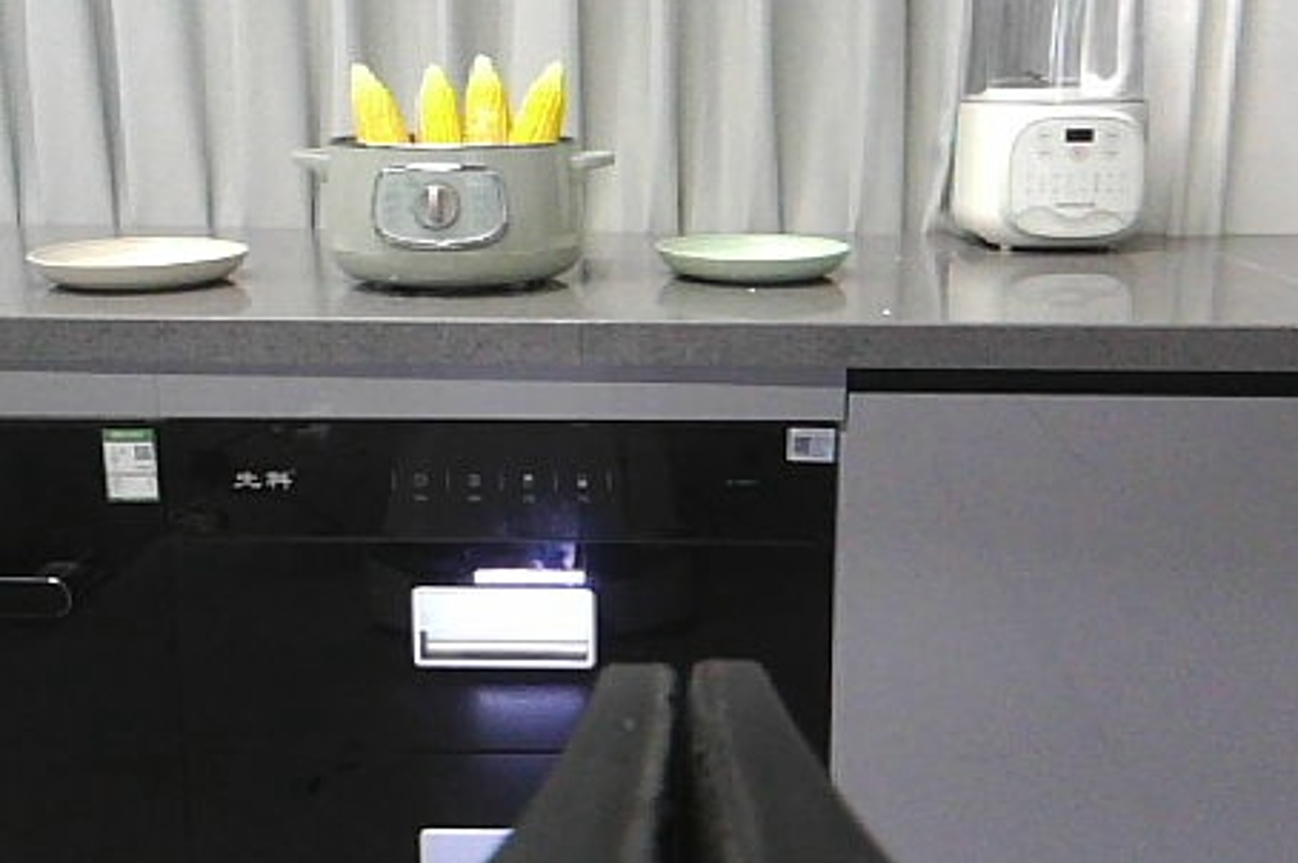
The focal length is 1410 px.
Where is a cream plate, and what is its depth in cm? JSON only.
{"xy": [747, 258], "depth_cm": 147.9}
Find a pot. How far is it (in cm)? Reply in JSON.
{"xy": [461, 215], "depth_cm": 126.1}
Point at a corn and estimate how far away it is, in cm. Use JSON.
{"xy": [487, 98], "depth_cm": 143.6}
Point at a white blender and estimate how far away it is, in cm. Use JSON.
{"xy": [1050, 101], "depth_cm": 157.2}
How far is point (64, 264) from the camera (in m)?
1.315
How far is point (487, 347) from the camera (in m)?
1.194
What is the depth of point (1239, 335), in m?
1.182
